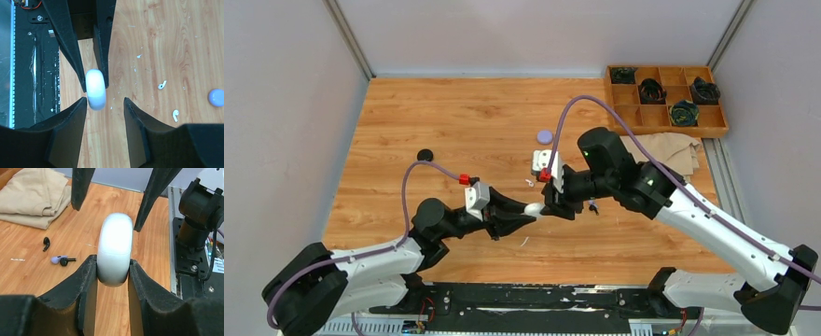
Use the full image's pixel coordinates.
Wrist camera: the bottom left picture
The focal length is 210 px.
the white round charging case at column 114, row 245 longest dimension: 47 millimetres
measured depth of the white round charging case at column 114, row 245: 121 millimetres
the white round charging case at column 114, row 245 physical width: 20 millimetres
